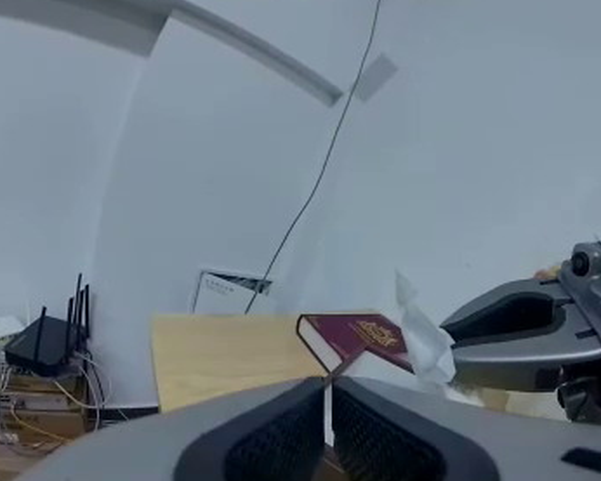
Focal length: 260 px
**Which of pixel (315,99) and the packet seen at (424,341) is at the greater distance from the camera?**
pixel (315,99)

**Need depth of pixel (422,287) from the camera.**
66.4 cm

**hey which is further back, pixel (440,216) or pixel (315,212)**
pixel (315,212)

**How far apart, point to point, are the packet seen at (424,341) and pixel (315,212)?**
93.1 cm

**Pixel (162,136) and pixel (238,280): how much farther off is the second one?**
26.2 cm

